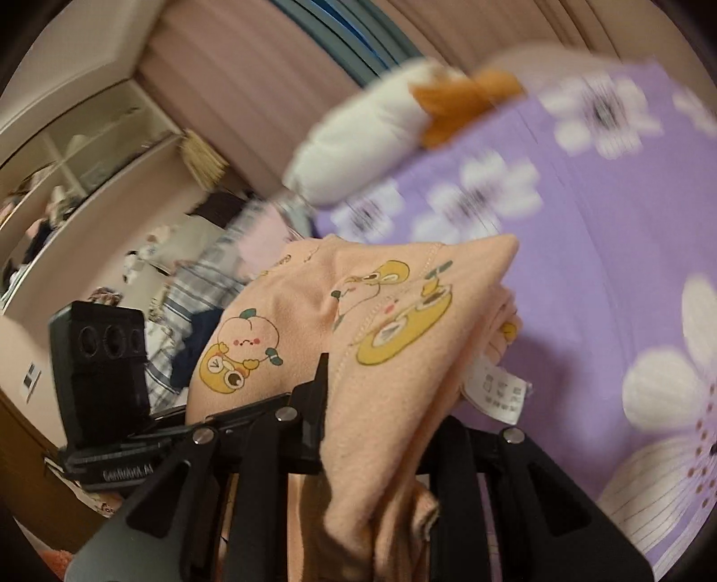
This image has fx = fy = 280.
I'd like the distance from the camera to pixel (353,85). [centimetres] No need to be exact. About 107 cm from the camera.
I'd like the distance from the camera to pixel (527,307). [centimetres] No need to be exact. About 24 cm from the camera.
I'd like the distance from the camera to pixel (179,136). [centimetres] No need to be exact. About 134 cm from the camera.
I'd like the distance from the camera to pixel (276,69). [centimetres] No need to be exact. About 106 cm from the camera.
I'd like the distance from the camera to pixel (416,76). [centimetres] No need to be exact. About 46 cm from the camera.
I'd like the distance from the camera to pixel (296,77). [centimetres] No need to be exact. About 108 cm from the camera.
